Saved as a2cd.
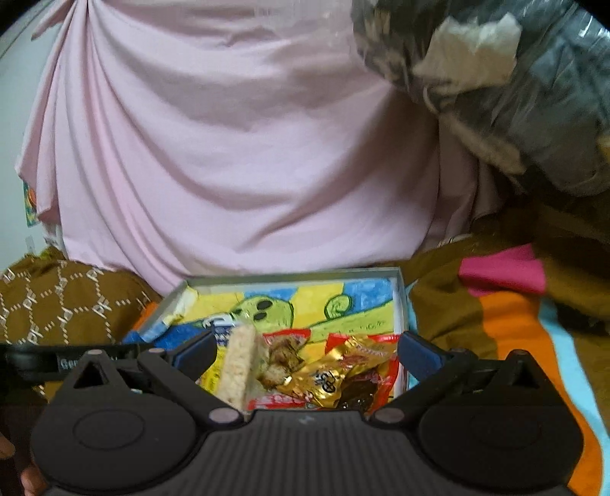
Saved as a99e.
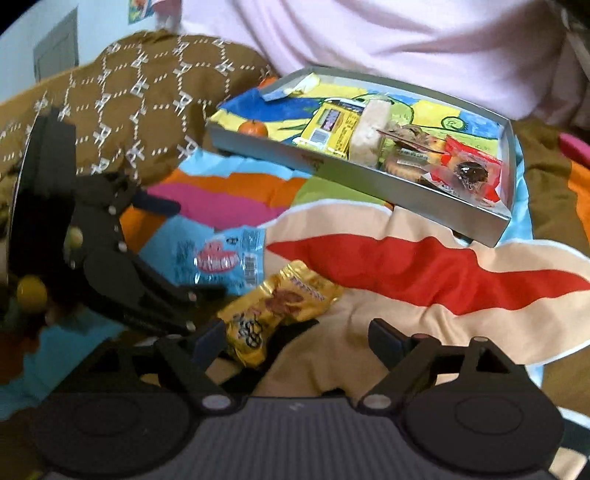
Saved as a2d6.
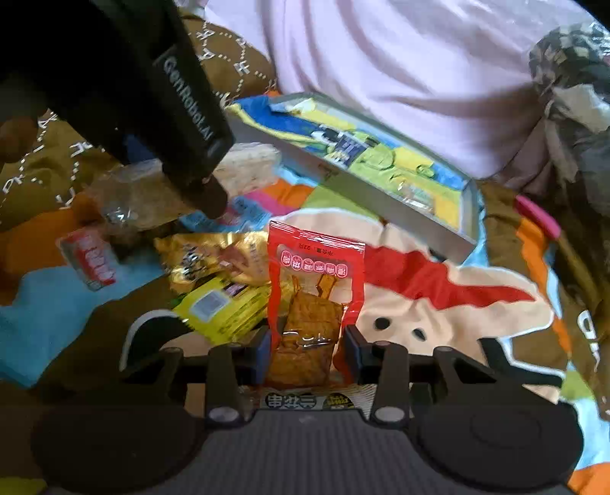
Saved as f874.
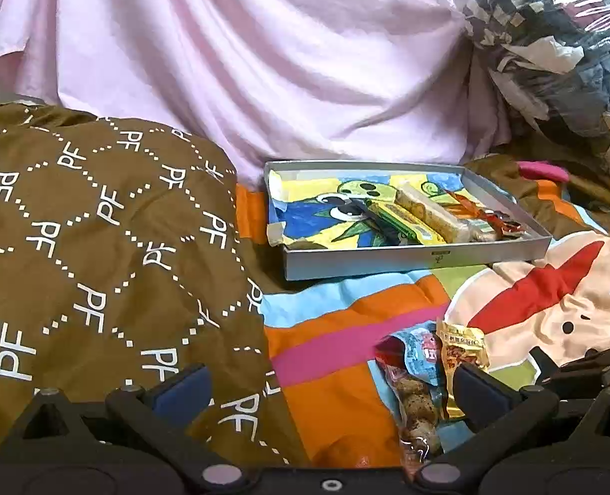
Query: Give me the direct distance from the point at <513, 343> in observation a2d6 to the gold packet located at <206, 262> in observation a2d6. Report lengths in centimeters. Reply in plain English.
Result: Roughly 25.9cm in a straight line.
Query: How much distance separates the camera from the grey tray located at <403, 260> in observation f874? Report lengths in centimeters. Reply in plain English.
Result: Around 38.9cm.
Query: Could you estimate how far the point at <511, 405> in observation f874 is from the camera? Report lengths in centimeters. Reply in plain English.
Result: Approximately 8.6cm.
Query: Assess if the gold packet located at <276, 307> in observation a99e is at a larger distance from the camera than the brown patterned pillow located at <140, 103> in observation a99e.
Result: no
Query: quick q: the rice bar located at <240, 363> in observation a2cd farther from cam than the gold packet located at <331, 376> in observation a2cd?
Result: yes
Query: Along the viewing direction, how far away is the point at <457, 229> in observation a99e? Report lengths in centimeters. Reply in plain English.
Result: It's 20.5cm away.
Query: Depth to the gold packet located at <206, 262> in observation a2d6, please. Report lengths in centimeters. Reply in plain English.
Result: It's about 21.5cm away.
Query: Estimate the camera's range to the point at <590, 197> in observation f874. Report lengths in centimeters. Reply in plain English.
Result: I'd estimate 52.3cm.
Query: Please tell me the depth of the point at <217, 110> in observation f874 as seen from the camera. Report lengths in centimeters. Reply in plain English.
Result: Estimated at 51.5cm.
